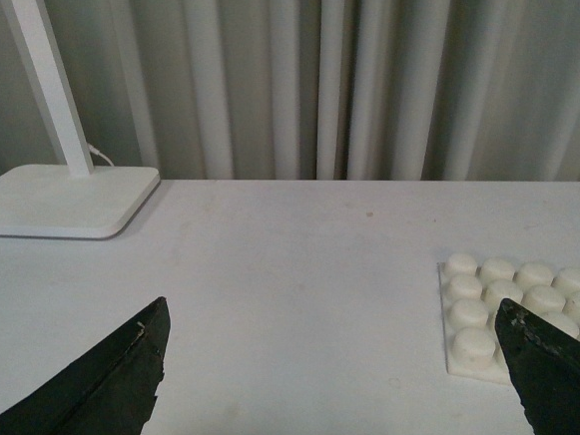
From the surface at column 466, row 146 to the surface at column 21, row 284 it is 0.542 m.
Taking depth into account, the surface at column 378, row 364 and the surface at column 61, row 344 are 0.242 m apart.
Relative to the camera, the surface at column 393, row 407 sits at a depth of 0.259 m.
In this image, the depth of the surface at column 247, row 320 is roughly 0.330 m.
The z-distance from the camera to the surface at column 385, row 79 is 0.514 m.
